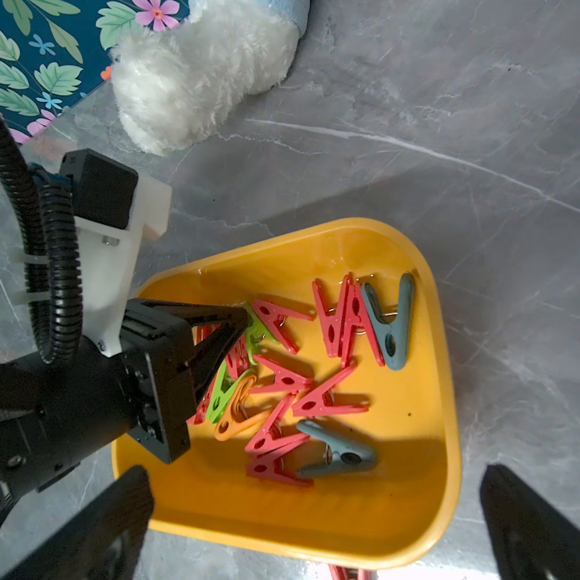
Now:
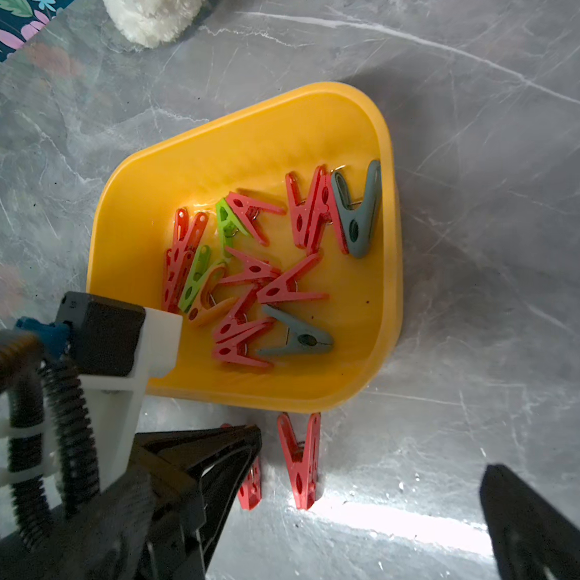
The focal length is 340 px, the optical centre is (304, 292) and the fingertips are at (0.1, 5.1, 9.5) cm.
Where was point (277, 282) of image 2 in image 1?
[312, 395]
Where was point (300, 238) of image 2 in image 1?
[334, 349]
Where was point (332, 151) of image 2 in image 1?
[359, 262]
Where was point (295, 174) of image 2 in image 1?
[320, 281]
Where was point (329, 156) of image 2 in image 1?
[356, 265]
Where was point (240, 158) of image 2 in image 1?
[264, 270]
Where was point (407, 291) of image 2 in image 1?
[458, 411]
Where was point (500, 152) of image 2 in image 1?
[528, 264]
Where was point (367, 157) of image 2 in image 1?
[397, 269]
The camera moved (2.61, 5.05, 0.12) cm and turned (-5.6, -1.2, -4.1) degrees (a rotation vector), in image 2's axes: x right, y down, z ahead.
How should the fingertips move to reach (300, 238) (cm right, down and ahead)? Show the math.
Match in image 1: (334, 349)
Lens distortion: small, but non-square pixels can throw off triangulation
Depth by eye ≈ 24.0 cm
Right of the camera ≈ -0.2 cm
Down from the camera ≈ -3.5 cm
From the fingertips = (right, down, depth) − fingertips = (-0.2, -3.5, 24.0) − (0.1, 5.1, 9.5) = (-0.3, -8.6, 14.5) cm
Between the fingers? no
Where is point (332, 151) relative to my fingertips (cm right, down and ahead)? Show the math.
Match in image 1: (359, 262)
Lens distortion: small, but non-square pixels can throw off triangulation
Depth by eye ≈ 22.8 cm
Right of the camera ≈ 1.9 cm
Down from the camera ≈ -8.8 cm
From the fingertips = (right, down, depth) − fingertips = (1.9, -8.8, 22.8) − (0.1, 5.1, 9.5) = (1.8, -13.9, 13.3) cm
Between the fingers? no
